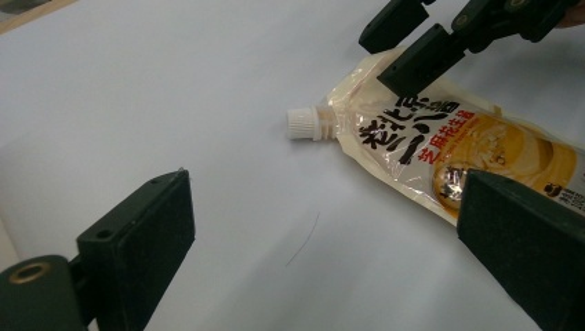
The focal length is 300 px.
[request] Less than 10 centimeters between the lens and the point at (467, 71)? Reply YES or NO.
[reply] NO
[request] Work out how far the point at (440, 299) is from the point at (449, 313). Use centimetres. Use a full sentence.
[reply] The actual distance between the point at (440, 299) and the point at (449, 313) is close to 0.6 centimeters.
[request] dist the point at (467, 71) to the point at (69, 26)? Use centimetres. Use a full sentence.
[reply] In the real scene, the point at (467, 71) and the point at (69, 26) are separated by 34.8 centimeters, point to point.
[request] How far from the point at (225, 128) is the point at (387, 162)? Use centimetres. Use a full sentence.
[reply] The actual distance between the point at (387, 162) and the point at (225, 128) is close to 10.1 centimeters.
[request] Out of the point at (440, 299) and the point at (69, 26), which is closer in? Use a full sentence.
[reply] Depth-wise, of the point at (440, 299) and the point at (69, 26), the nearer is the point at (440, 299).
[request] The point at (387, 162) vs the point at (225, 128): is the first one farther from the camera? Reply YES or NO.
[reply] NO
